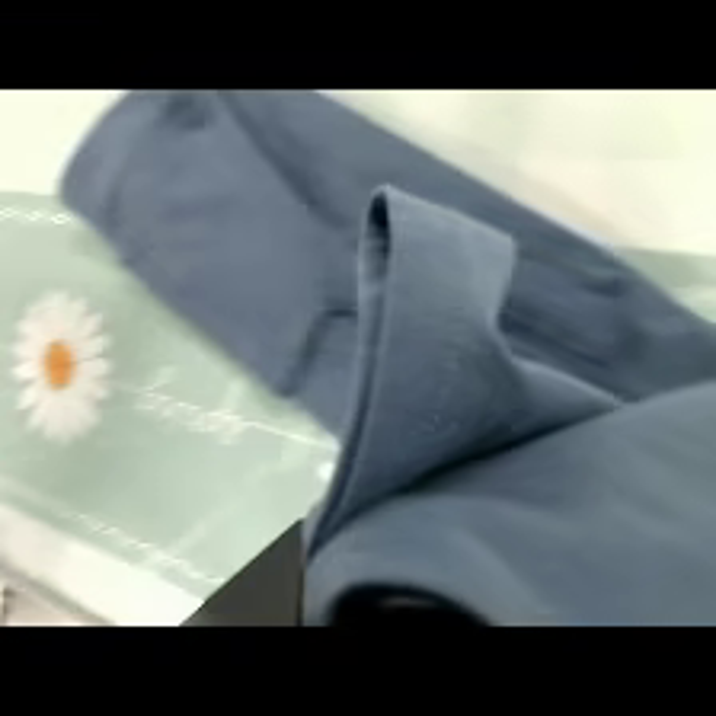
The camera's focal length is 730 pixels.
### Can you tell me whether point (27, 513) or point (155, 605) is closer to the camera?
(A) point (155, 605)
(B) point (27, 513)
(A) point (155, 605)

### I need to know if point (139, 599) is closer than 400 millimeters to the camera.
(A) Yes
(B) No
(B) No

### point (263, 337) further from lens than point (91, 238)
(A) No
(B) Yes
(A) No

